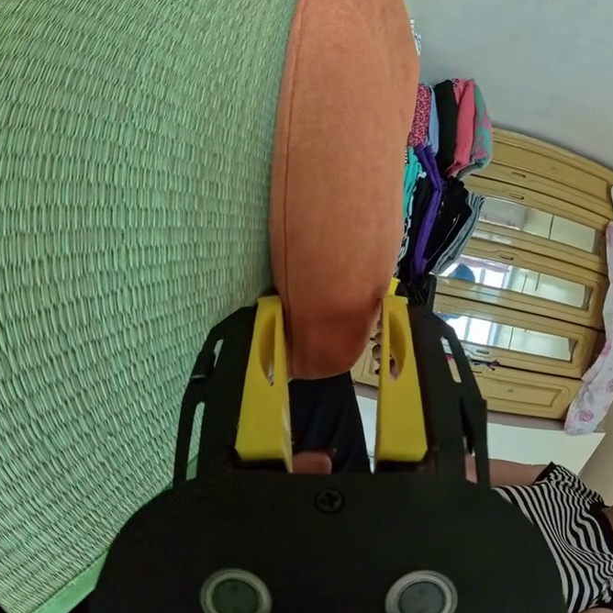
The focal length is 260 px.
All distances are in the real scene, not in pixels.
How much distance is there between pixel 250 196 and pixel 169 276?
0.078 meters

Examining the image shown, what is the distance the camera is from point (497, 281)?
1377 mm

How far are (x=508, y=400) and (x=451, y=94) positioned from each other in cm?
199.5

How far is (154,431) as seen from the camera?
0.119 m

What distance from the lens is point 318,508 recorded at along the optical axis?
0.148ft

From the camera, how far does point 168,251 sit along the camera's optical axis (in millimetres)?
114

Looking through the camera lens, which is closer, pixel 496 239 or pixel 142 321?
pixel 142 321

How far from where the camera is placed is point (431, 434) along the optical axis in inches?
2.45

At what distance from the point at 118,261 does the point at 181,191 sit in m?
0.046

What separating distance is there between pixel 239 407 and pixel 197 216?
10.0 cm

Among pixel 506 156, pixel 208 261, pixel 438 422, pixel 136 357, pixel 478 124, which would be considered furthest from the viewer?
pixel 506 156

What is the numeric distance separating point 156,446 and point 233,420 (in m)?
0.091

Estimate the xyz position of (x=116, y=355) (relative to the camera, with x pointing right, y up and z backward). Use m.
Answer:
(-0.085, -0.021, -0.096)

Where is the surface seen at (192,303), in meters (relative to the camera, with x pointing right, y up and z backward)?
(-0.064, 0.002, -0.136)

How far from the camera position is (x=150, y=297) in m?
0.110

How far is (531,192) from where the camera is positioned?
1111mm

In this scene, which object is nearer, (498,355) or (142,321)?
(142,321)

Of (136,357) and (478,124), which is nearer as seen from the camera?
(136,357)

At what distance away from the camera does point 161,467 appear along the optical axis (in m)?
0.123

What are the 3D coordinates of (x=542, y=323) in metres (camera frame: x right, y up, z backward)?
(1.611, -0.117, -1.283)

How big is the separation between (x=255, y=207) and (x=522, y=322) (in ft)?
6.263

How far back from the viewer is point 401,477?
0.048 m

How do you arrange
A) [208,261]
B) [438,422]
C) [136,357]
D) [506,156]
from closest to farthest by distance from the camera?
[438,422]
[136,357]
[208,261]
[506,156]
